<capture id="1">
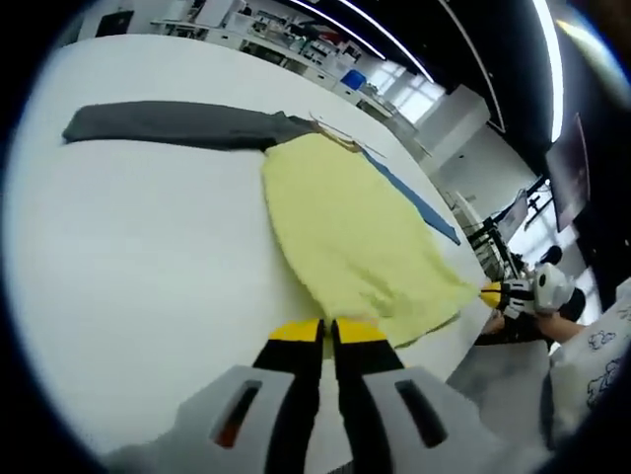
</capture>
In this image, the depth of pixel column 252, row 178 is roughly 21.6 cm.
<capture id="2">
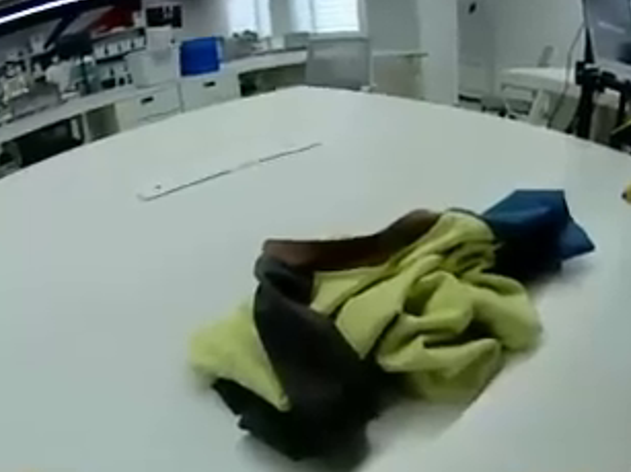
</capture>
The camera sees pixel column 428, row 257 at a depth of 25.9 cm.
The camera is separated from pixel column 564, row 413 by 20.5 cm.
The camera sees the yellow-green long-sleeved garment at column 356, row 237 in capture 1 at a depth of 24.8 cm.
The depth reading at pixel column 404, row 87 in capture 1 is 473.0 cm.
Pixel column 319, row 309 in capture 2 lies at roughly 23.7 cm from the camera.
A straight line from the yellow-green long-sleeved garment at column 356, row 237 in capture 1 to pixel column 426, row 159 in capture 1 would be 440.2 cm long.
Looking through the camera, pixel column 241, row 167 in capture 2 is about 63.5 cm away.
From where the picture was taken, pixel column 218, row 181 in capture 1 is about 18.5 cm away.
